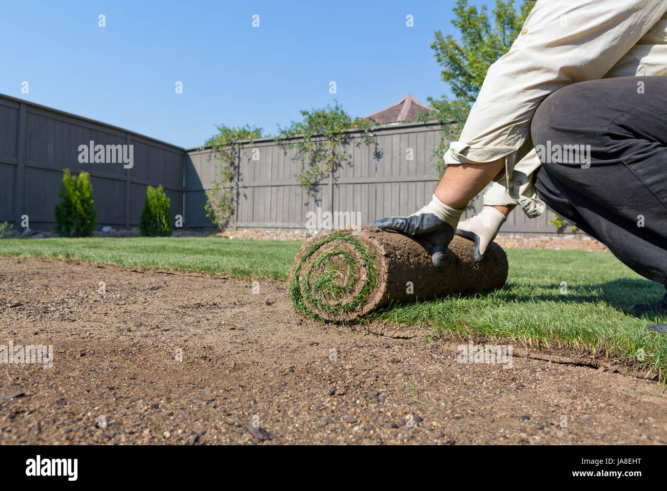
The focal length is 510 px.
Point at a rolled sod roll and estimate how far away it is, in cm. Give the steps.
Pixel: (383, 272)
Opposite edges: (291, 278), (507, 264)
Apparent size = √((507 − 291)² + (278 − 264)²) = 216 px
Real size ≈ 51.2 cm
Depth = focal length × real size / apparent size = 510 × 51.2 / 216 = 120.9 cm
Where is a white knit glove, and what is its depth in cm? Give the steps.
Pixel: (427, 226)
Opposite edges: (371, 223), (455, 229)
Apparent size = √((455 − 371)² + (229 − 223)²) = 84 px
Real size ≈ 19.7 cm
Depth = focal length × real size / apparent size = 510 × 19.7 / 84 = 119.6 cm
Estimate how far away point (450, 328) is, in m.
1.117
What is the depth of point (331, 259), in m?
1.214
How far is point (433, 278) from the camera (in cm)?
124.7
